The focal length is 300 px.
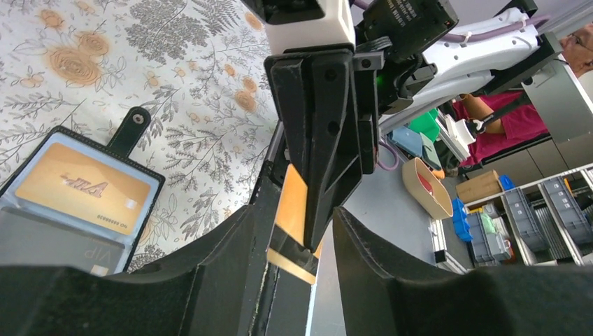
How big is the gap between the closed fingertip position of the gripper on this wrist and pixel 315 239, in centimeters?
5.5

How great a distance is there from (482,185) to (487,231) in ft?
2.59

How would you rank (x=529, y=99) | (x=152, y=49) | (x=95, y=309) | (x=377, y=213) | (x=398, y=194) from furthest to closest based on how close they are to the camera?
(x=529, y=99) > (x=398, y=194) > (x=377, y=213) > (x=152, y=49) > (x=95, y=309)

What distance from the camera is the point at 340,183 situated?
23.2cm

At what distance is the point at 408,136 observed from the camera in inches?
32.53

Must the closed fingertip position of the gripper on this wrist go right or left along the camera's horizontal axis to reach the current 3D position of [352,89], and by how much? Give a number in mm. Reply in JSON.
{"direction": "right", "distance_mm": 38}

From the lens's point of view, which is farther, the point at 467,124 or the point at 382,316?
the point at 467,124

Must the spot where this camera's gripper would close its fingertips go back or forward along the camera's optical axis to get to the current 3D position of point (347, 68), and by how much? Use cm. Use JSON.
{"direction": "forward", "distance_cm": 3.0}

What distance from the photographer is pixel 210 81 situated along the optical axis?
1.404 ft

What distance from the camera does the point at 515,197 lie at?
3.92 meters

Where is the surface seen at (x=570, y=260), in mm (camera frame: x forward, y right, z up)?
(3224, 2952, -963)

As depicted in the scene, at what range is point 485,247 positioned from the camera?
3622 mm

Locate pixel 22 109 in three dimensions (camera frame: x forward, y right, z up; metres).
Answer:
(0.253, -0.235, 0.052)

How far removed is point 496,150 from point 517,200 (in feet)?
9.88

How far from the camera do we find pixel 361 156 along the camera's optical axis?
232mm

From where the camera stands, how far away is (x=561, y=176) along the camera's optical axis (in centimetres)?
369.1

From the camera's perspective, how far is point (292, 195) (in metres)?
0.18

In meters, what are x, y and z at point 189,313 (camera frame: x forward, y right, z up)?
(0.058, -0.021, -0.028)

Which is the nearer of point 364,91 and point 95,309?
point 95,309

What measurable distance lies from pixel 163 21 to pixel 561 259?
4379 millimetres

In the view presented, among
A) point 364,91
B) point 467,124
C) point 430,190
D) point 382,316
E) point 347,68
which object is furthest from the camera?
point 467,124

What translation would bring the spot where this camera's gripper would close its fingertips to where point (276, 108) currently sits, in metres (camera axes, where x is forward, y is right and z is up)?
(0.063, -0.013, 0.063)

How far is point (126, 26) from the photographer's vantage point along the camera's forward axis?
14.34 inches

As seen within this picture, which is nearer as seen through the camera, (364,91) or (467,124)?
(364,91)

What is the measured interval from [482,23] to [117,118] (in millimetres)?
440

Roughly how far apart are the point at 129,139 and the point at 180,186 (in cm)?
6.9

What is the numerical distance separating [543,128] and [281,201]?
1.69 m
